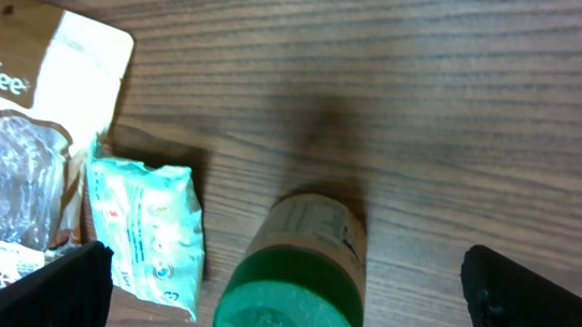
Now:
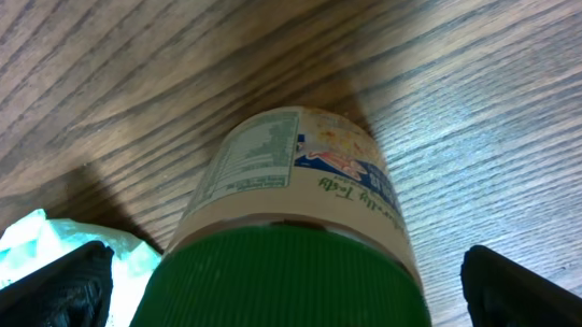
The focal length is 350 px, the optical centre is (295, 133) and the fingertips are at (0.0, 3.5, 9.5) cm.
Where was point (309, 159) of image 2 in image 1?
[348, 242]
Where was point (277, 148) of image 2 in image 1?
[335, 227]
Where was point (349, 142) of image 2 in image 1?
[361, 242]
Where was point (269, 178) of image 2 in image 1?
[331, 241]
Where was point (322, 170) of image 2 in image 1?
[351, 252]
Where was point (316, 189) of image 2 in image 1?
[348, 259]
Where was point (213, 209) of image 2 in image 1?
[303, 240]
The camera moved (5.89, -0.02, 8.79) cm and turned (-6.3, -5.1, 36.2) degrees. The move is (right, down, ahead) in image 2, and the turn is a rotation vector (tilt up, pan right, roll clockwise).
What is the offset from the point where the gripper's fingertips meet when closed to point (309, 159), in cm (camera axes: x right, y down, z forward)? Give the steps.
In image 1: (348, 242)
Lens distortion: small
With the camera's turn undone = (348, 242) rotated by (6.3, 5.1, -36.2) degrees = (420, 144)
Shift in x = 420 − 309 = 111 px
Pixels from centre = 420 − 295 = 125 px
Depth = (focal length × move right − pixels from centre × move ahead) / shift = (350 × 5.89 − 125 × 8.79) / 111 = (2061.5 − 1098.75) / 111 = 962.75 / 111 = 8.7 cm
Right of the camera = (x − centre x) × depth / focal length = (309 − 295) × 8.7 / 350 = 0.3 cm
Down from the camera = (y − centre y) × depth / focal length = (159 − 133) × 8.7 / 350 = 0.6 cm
Offset = (right, down, depth) − fingertips = (0.3, 0.6, 8.7) − (0.0, 3.5, 9.5) = (0.3, -2.9, -0.8) cm
If I closed now, would that point be between the fingertips? no
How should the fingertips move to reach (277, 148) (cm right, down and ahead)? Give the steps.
In image 1: (335, 227)
Lens distortion: small
With the camera's turn undone = (335, 227) rotated by (6.3, 5.1, -36.2) degrees = (400, 140)
Shift in x = 400 − 277 = 123 px
Pixels from centre = 400 − 295 = 105 px
Depth = (focal length × move right − pixels from centre × move ahead) / shift = (350 × 5.89 − 105 × 8.79) / 123 = (2061.5 − 922.95) / 123 = 1138.55 / 123 = 9.3 cm
Right of the camera = (x − centre x) × depth / focal length = (277 − 295) × 9.3 / 350 = -0.5 cm
Down from the camera = (y − centre y) × depth / focal length = (148 − 133) × 9.3 / 350 = 0.4 cm
Offset = (right, down, depth) − fingertips = (-0.5, 0.4, 9.3) − (0.0, 3.5, 9.5) = (-0.5, -3.1, -0.2) cm
If I closed now, would that point be between the fingertips? no
